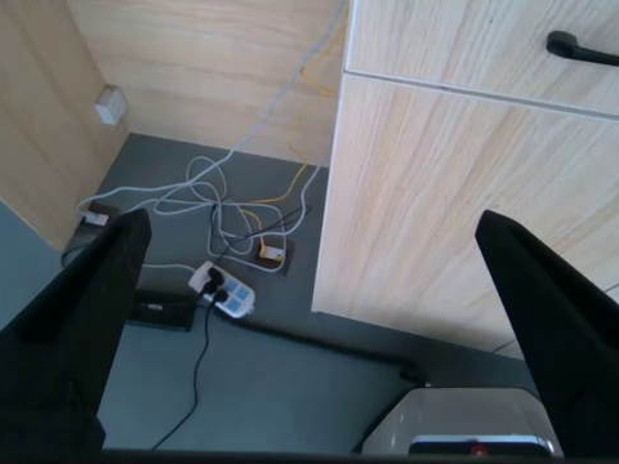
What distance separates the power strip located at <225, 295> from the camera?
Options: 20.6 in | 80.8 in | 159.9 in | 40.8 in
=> 40.8 in
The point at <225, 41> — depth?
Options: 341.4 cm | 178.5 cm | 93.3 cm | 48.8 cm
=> 93.3 cm
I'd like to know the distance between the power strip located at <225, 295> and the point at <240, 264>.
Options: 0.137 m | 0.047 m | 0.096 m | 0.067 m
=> 0.096 m
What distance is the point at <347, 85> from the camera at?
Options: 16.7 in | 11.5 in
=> 16.7 in
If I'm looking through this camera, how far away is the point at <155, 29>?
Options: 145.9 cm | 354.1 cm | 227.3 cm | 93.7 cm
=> 93.7 cm
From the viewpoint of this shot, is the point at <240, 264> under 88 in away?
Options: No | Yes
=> Yes
